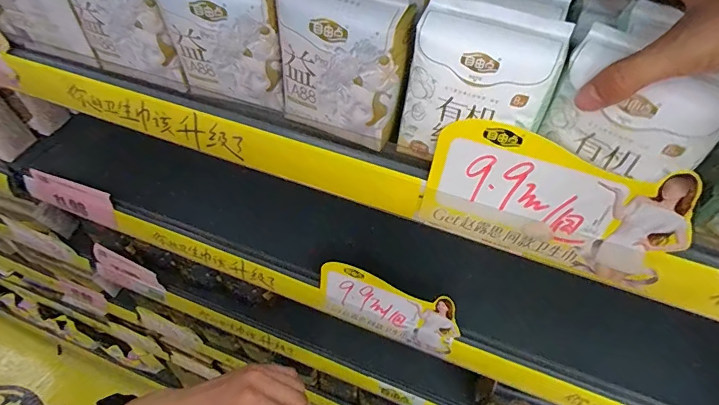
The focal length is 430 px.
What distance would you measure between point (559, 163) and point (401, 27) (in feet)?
0.460

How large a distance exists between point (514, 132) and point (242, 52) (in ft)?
0.683

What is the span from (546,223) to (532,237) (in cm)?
1.6

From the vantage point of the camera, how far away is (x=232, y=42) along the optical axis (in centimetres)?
32.0

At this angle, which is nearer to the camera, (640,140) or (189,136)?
(640,140)

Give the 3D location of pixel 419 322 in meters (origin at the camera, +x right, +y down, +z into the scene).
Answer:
(0.072, 0.143, 0.510)

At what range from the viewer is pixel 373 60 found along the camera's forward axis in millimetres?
289

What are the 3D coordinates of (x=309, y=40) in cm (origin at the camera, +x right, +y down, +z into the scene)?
(-3.5, -11.4, 29.9)

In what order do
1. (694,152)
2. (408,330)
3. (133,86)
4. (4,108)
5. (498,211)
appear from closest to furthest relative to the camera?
(694,152), (498,211), (133,86), (408,330), (4,108)

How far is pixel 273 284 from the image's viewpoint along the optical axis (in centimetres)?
56.5

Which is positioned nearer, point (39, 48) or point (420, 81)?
point (420, 81)

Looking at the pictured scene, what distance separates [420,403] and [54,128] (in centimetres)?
73.5

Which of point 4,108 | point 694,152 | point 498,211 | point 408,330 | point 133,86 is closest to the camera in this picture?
point 694,152

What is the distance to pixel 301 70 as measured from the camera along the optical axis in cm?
32.0

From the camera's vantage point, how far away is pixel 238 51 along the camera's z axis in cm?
32.5

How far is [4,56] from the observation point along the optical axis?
0.411 metres

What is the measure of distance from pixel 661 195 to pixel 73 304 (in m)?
1.300

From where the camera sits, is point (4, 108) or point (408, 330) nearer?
point (408, 330)

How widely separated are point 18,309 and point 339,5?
1.504 metres

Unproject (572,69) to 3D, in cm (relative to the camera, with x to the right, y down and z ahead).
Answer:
(13.2, -8.2, 26.4)

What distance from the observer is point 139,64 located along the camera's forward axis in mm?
372

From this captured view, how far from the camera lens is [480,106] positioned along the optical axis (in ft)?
0.936

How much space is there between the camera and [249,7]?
0.297 m
